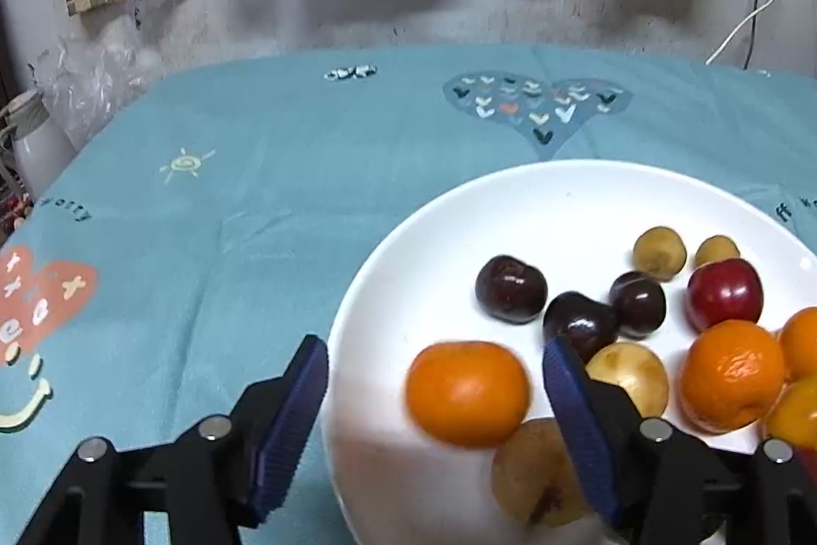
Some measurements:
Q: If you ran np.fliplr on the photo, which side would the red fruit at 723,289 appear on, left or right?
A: left
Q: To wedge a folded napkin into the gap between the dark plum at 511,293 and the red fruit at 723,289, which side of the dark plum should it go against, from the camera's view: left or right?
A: right
